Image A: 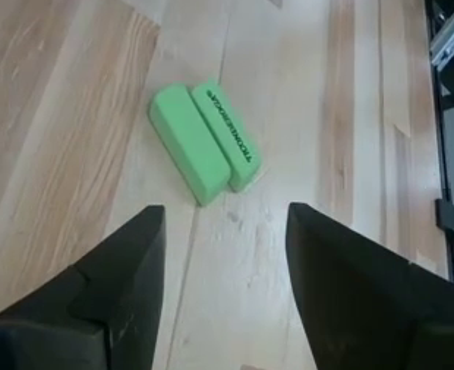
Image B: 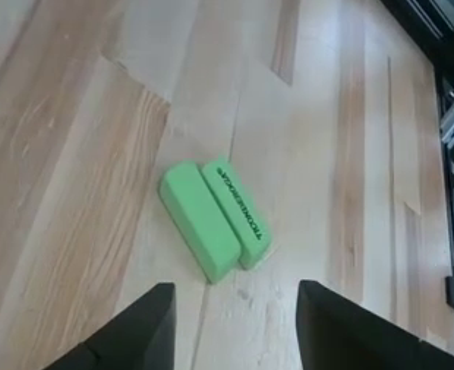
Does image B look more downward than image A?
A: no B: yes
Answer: A
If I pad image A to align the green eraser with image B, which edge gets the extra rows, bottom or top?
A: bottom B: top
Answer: B
